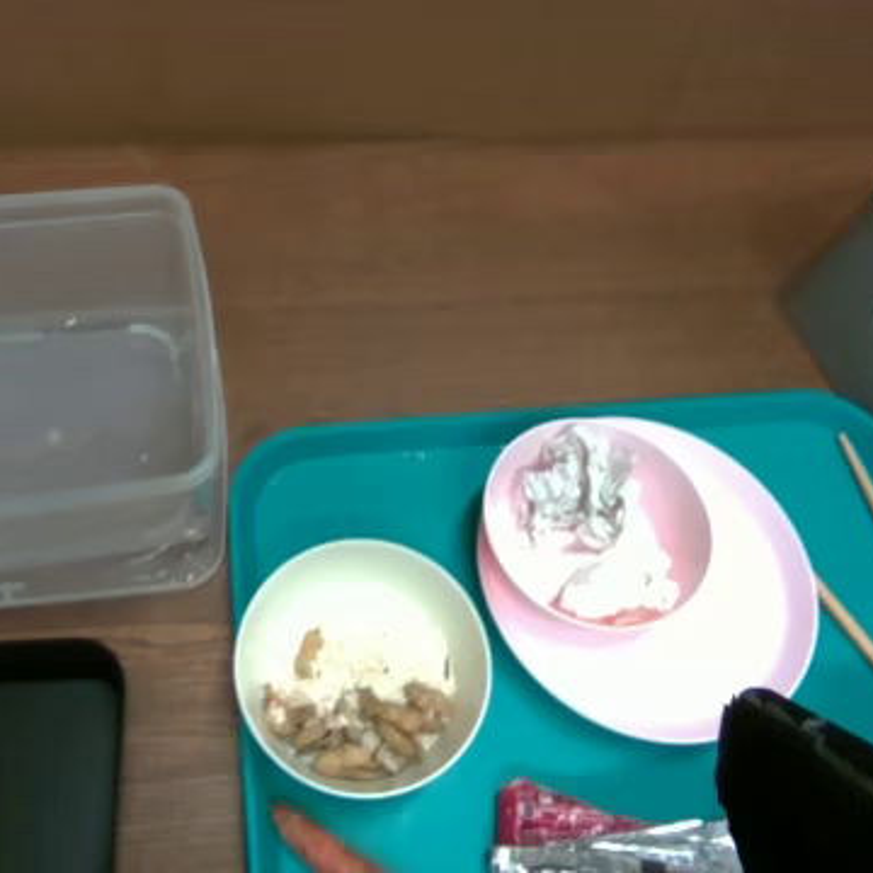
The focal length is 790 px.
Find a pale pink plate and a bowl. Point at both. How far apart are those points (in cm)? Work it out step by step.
Pale pink plate: pixel (648, 682), depth ~ 41.0 cm
Bowl: pixel (357, 580), depth ~ 40.7 cm
Gap in the image plane ~ 16.2 cm
Depth gap = 41.0 - 40.7 = 0.3 cm
Straight-line distance = sqrt(gap in the image plane**2 + depth gap**2) = sqrt(16.2**2 + 0.3**2) = 16.2 cm
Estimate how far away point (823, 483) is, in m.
0.483
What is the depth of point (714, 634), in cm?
42.6
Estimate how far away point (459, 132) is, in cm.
61.9
